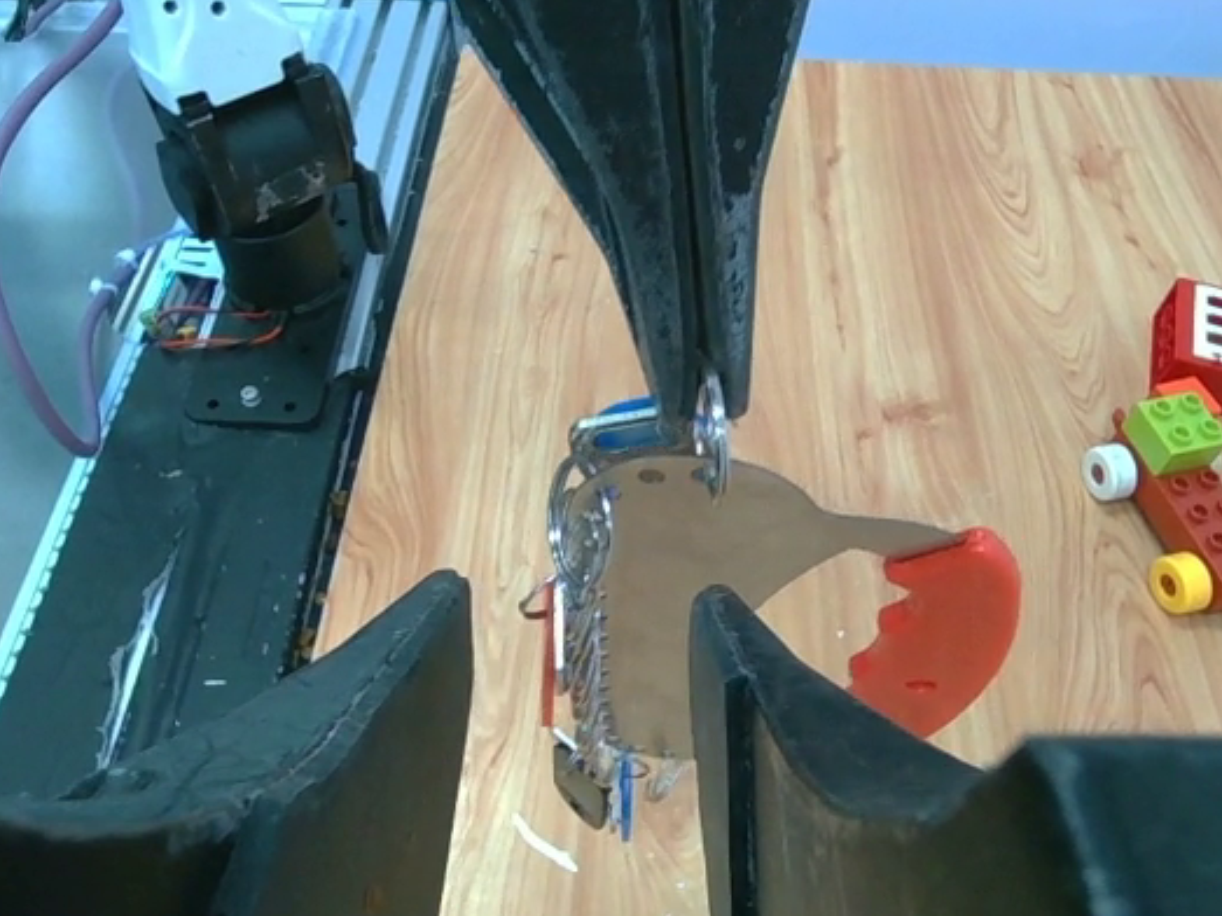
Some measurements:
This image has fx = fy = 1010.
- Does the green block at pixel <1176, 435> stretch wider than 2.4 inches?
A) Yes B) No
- B
